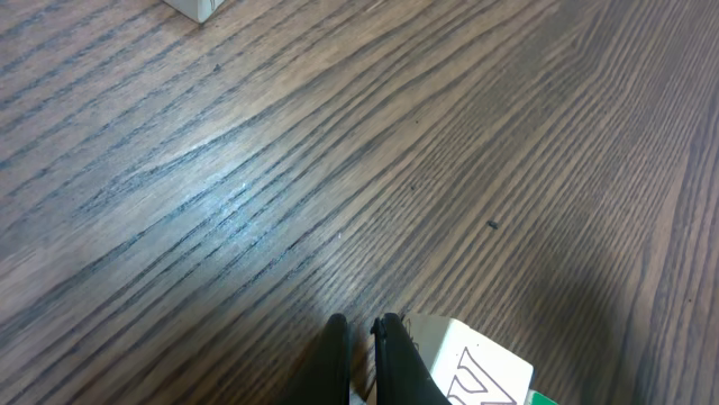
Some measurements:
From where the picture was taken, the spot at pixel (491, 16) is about 17 centimeters away.
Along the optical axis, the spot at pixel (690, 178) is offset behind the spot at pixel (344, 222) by 7 centimeters.
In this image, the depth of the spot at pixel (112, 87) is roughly 11 centimeters.
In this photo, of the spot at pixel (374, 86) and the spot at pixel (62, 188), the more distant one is the spot at pixel (374, 86).
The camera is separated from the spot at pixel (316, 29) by 14 centimeters.
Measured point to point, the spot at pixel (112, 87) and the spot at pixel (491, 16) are 16 centimeters apart.
